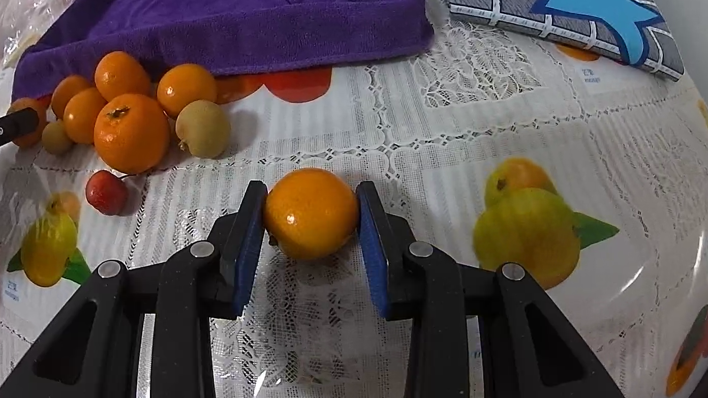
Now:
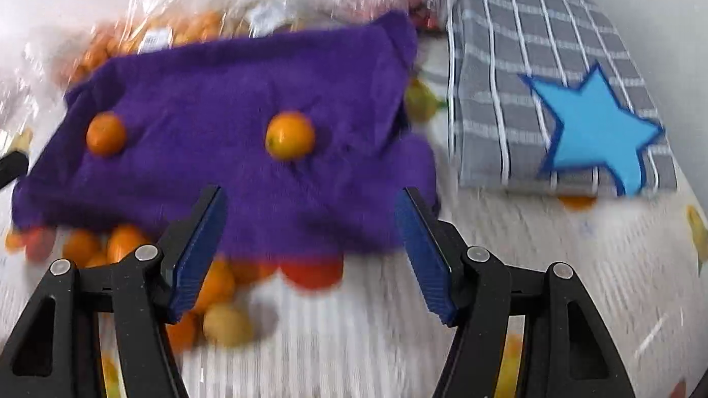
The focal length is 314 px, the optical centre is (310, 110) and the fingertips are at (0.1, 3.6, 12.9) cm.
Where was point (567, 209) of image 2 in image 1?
[567, 55]
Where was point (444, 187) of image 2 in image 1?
[435, 19]
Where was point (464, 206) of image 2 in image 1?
[457, 36]
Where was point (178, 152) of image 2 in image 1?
[180, 9]
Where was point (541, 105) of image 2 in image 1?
out of view
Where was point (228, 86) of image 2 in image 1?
out of view
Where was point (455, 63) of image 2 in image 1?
out of view
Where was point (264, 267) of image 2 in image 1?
[250, 85]
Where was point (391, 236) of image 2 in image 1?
[382, 52]
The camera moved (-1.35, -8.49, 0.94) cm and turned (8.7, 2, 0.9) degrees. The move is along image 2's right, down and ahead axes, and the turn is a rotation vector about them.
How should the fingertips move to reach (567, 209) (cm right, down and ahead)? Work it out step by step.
In image 1: (567, 55)
Lens distortion: too large to triangulate
Depth by eye ≈ 15.9 cm
Right of the camera ≈ 18.3 cm
Down from the camera ≈ 7.1 cm
Offset = (right, down, depth) - fingertips = (18.3, 7.1, 15.9) - (0.1, 3.6, 12.9) = (18.2, 3.5, 3.0) cm
Between the fingers? no
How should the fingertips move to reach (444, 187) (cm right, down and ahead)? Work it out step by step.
In image 1: (435, 19)
Lens distortion: too large to triangulate
Depth by eye ≈ 19.8 cm
Right of the camera ≈ 9.2 cm
Down from the camera ≈ 5.3 cm
Offset = (right, down, depth) - fingertips = (9.2, 5.3, 19.8) - (0.1, 3.6, 12.9) = (9.1, 1.7, 6.9) cm
Between the fingers? no
